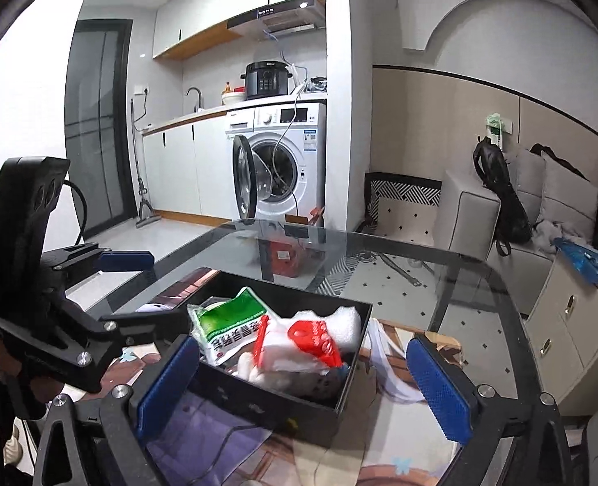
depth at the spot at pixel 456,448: 0.132 m.
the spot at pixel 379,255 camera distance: 0.518 m.
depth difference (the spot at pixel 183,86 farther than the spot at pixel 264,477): 1.945 m.
